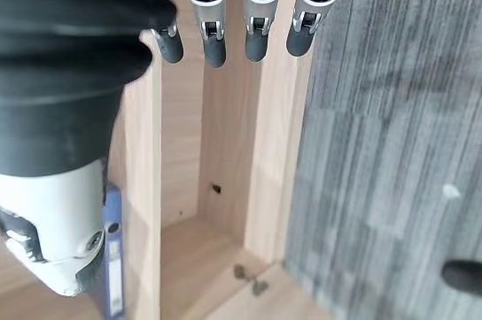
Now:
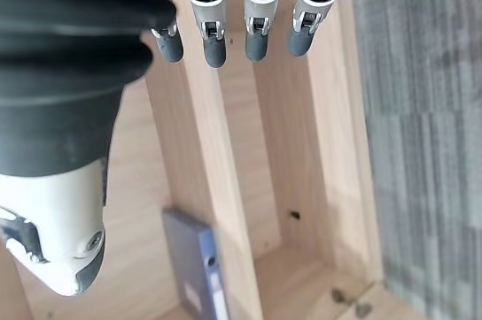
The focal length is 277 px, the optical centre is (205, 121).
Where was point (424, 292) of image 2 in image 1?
[315, 275]
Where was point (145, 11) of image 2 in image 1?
on the gripper
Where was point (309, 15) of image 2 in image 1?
on the gripper
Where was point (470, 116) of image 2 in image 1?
[397, 126]
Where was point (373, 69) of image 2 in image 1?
[324, 61]
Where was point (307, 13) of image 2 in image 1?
on the gripper
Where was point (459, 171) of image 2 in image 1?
[372, 173]
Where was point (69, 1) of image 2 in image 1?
on the gripper
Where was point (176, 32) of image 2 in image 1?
on the gripper
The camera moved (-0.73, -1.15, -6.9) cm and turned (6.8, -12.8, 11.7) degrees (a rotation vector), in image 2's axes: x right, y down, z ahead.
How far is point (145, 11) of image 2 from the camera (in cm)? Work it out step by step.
Same point in image 1: it moves with the camera, so can't triangulate
Depth by eye ≈ 5.6 cm
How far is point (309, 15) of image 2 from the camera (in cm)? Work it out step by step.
Same point in image 1: it moves with the camera, so can't triangulate
Depth by eye ≈ 14.0 cm
